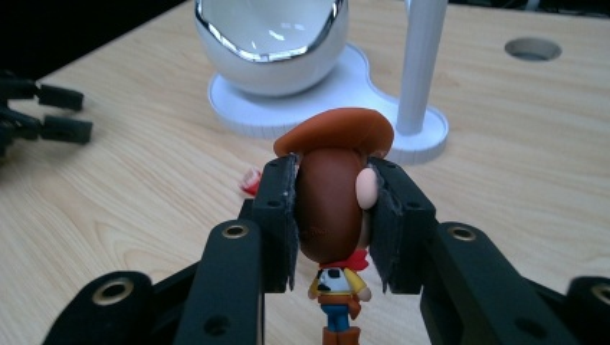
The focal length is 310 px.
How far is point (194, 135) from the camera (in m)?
0.30
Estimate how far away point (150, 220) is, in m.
0.24
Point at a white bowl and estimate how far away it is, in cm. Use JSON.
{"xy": [274, 40], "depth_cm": 32.0}
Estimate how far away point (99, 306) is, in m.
0.05
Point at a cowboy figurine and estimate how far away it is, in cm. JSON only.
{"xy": [346, 134], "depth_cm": 9.7}
